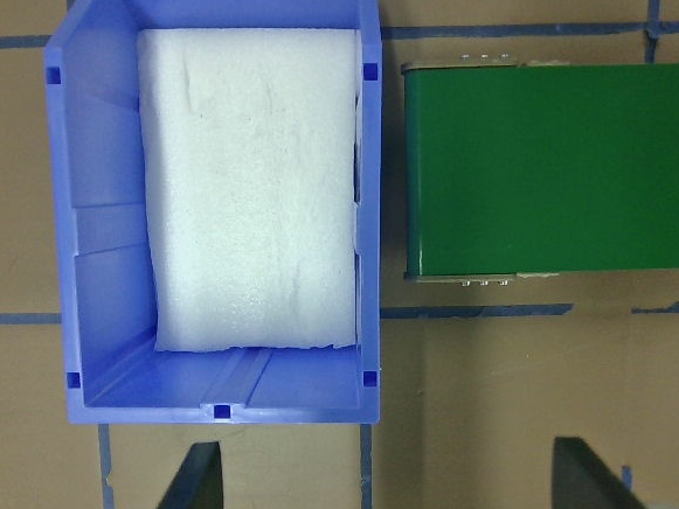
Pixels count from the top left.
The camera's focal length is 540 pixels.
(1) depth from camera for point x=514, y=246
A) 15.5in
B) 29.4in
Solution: A
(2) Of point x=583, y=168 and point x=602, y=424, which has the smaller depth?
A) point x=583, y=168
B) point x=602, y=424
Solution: A
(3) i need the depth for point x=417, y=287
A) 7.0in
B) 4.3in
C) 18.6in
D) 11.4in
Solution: C
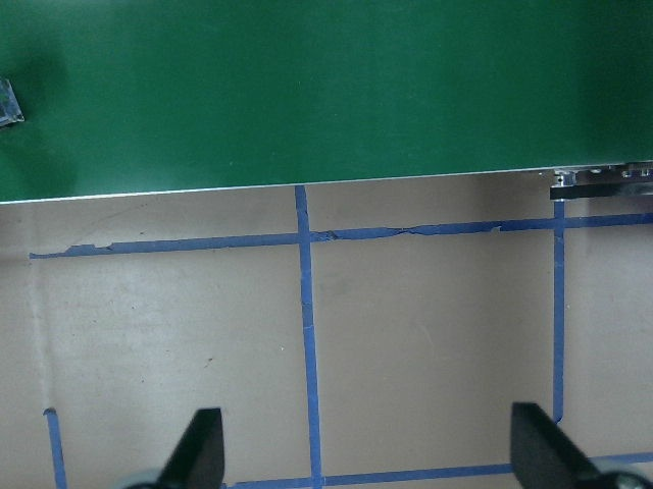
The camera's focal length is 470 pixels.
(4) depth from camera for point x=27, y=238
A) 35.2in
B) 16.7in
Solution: B
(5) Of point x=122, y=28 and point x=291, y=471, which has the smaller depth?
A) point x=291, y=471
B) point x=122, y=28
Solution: B
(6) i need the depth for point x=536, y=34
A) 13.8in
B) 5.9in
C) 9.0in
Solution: A
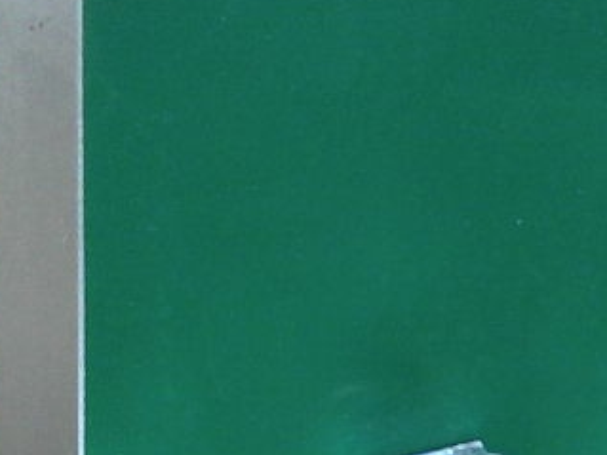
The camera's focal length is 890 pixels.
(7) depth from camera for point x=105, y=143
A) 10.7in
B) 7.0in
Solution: B
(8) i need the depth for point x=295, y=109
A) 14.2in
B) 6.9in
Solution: B
